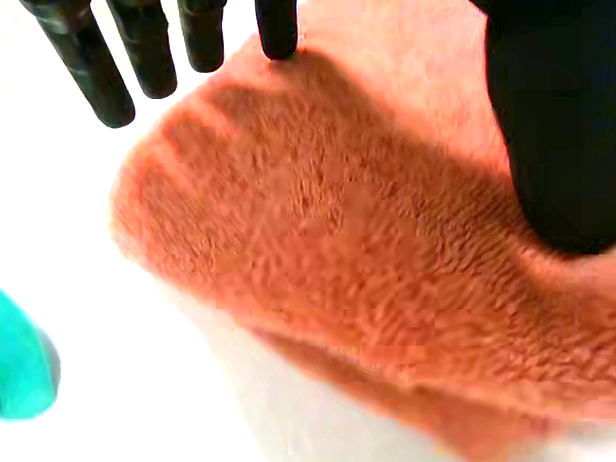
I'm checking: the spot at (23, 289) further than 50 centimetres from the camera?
no
